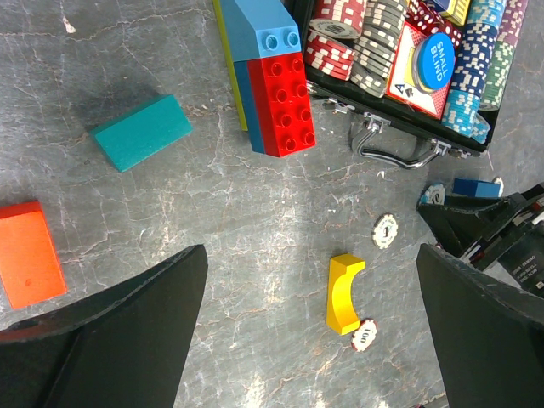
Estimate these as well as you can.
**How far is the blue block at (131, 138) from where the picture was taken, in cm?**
The blue block at (131, 138) lies at roughly 21.0 centimetres from the camera.

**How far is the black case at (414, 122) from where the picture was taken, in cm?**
The black case at (414, 122) lies at roughly 35.6 centimetres from the camera.

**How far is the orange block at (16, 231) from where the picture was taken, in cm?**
The orange block at (16, 231) lies at roughly 18.6 centimetres from the camera.

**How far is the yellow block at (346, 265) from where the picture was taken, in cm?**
The yellow block at (346, 265) lies at roughly 35.3 centimetres from the camera.

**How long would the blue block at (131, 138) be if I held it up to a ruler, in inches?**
The overall length of the blue block at (131, 138) works out to 2.0 inches.

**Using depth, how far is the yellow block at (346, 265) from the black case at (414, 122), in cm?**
As the crow flies, the yellow block at (346, 265) to the black case at (414, 122) is 15.3 centimetres.

